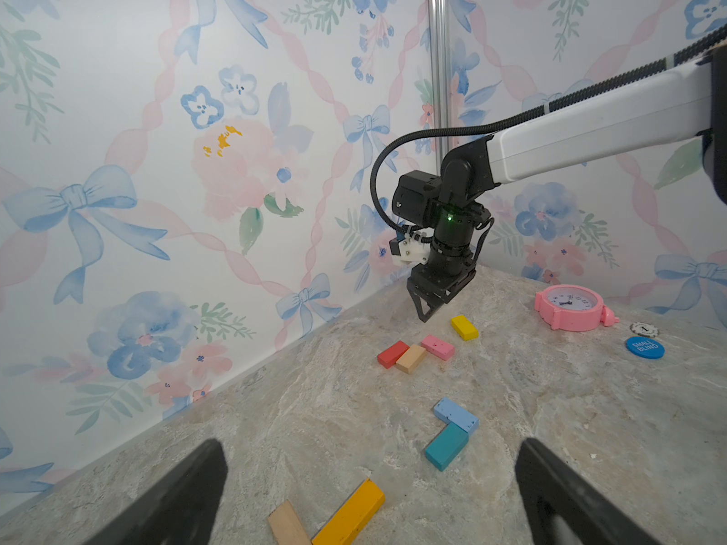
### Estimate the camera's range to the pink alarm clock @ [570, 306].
0.595 metres.

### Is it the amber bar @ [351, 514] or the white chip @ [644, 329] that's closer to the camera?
The amber bar.

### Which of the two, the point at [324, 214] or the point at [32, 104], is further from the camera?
The point at [324, 214].

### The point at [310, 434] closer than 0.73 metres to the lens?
Yes.

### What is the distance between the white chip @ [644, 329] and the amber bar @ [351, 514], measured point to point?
0.578 metres.

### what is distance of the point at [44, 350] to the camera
0.465 metres.

